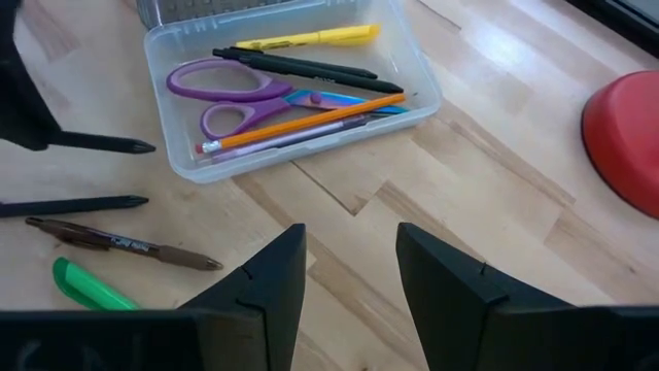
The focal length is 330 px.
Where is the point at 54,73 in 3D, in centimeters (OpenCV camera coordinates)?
(-23.9, -9.7, 28.9)

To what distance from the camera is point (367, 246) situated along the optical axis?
0.259m

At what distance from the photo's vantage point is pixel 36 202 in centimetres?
24.3

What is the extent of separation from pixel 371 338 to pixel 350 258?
0.190 ft

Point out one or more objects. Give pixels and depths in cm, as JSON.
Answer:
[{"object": "yellow pen", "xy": [308, 38], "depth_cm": 30.3}, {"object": "orange pencil", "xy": [308, 122], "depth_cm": 27.9}, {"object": "box", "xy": [293, 98], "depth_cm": 28.5}, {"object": "brown pen", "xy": [122, 245], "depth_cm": 23.6}, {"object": "black pen", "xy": [71, 206], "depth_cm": 24.5}]

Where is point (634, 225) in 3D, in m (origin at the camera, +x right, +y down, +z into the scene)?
(0.262, 0.034, 0.284)

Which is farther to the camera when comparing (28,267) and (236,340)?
(28,267)

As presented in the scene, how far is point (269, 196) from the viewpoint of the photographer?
0.872ft

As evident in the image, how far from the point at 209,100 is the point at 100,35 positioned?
134mm

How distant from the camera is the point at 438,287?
3.11 inches

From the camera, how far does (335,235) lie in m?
0.260

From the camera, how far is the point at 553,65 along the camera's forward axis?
33.9 cm

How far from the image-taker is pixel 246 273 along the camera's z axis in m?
0.070

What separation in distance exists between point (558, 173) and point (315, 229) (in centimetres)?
22.1

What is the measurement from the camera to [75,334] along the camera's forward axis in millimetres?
33

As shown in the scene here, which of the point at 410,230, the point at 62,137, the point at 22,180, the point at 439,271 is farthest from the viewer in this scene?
the point at 22,180

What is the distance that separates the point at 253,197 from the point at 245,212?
0.014 m

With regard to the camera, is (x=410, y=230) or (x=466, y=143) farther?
(x=466, y=143)
